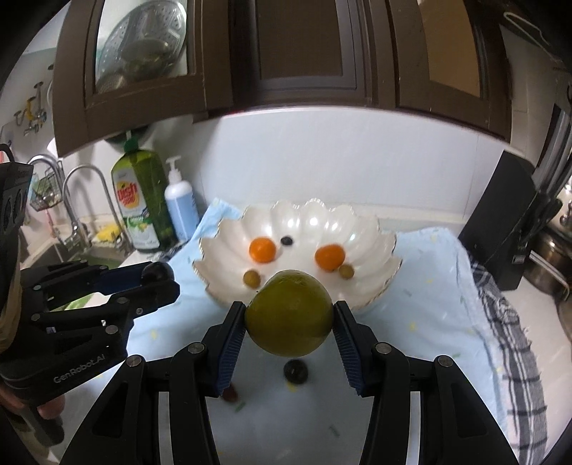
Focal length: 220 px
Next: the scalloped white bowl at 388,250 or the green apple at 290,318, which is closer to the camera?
green apple
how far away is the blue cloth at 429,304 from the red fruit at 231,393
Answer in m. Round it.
0.28
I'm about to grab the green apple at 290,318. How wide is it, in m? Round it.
0.04
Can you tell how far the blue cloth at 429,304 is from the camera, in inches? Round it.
10
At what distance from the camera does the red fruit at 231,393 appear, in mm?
179
